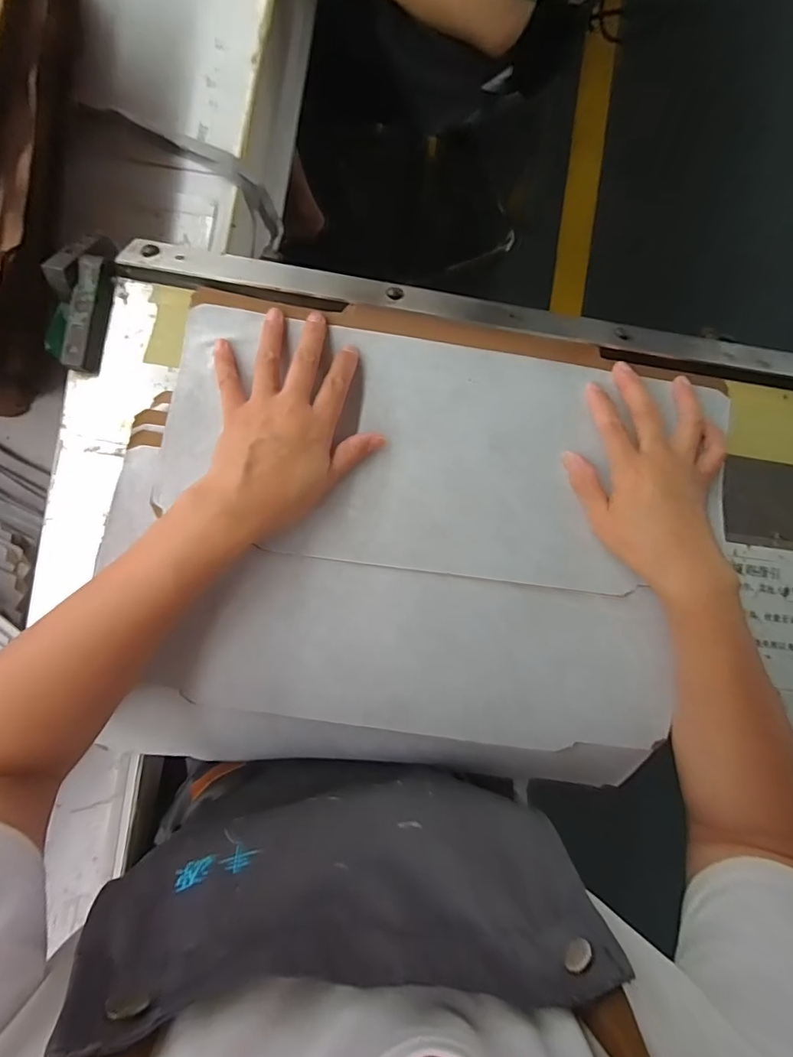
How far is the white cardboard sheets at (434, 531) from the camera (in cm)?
35.7
